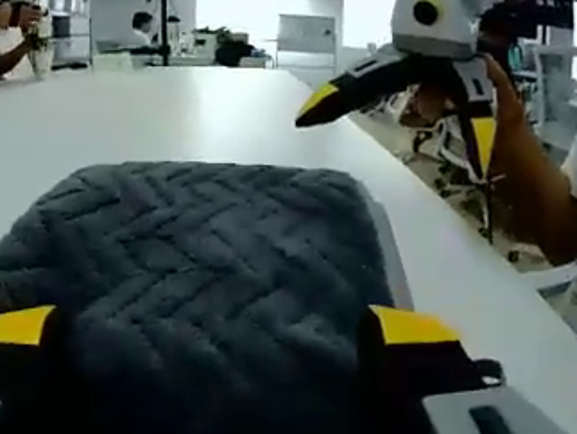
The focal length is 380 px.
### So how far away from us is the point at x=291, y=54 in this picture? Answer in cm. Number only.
538.6

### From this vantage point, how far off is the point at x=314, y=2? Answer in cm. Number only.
516.0

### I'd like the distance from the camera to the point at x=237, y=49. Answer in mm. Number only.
3327

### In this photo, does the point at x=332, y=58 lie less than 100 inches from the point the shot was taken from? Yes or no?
No

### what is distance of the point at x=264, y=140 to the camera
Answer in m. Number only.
0.508

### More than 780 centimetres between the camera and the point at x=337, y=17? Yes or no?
No

